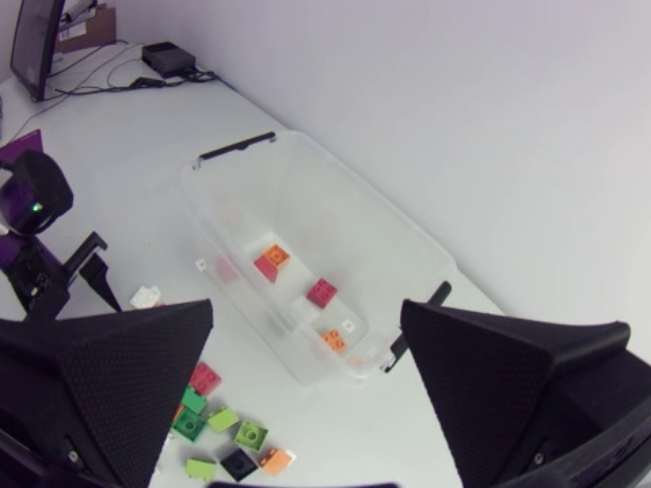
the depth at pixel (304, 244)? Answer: Around 46.7 centimetres
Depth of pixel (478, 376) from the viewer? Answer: Around 6.5 centimetres
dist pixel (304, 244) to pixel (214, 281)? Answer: Around 14.4 centimetres
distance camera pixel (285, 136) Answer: Around 38.4 centimetres
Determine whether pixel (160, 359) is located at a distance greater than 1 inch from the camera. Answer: Yes
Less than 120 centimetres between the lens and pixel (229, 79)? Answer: Yes
